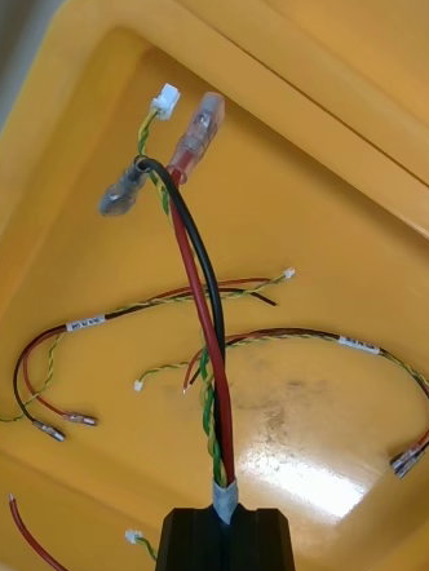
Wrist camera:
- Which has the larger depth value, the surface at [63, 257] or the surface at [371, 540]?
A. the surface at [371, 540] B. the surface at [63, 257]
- A
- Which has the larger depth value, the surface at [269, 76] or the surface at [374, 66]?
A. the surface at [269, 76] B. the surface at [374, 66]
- B
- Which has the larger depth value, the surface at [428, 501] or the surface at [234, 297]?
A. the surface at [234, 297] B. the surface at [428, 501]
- B
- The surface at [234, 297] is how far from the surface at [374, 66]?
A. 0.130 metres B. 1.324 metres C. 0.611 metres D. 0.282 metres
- A
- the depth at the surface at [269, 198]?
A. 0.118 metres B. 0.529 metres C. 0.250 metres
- C
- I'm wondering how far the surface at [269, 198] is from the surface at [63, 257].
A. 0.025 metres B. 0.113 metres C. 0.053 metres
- B
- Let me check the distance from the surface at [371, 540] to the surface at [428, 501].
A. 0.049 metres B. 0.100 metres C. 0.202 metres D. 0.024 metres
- A
